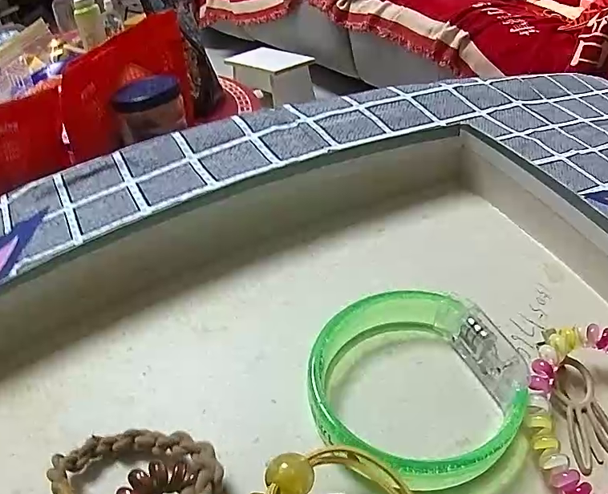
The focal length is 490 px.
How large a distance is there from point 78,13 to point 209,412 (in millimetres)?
973

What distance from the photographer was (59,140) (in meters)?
0.555

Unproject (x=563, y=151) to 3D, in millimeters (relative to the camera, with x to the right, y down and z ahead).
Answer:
(179, -77, 312)

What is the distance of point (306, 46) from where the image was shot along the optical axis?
67.35 inches

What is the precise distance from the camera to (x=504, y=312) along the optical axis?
19.3cm

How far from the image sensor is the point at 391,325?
18.6cm

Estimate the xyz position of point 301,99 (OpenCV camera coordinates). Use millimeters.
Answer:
(-2, -519, 1680)

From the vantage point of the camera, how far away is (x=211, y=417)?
16.1 cm

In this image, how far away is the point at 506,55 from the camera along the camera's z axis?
3.186ft

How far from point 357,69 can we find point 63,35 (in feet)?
3.049

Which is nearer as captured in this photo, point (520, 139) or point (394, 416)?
point (394, 416)

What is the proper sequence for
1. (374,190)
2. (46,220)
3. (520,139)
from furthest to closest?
(520,139) → (46,220) → (374,190)

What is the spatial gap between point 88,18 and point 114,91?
1.301 ft

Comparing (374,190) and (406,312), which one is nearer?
(406,312)

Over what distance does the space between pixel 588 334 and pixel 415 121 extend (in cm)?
22.4

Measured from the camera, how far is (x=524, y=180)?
0.232m

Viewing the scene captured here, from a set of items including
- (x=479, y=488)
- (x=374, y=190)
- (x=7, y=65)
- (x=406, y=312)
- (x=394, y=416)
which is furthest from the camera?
(x=7, y=65)

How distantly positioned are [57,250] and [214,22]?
2.317 m

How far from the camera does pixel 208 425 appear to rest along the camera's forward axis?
0.159 meters

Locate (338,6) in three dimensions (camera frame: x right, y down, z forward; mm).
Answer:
(111, -754, 1399)

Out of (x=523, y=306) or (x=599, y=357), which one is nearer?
(x=599, y=357)

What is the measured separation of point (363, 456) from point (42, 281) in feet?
0.478

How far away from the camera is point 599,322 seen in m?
0.188
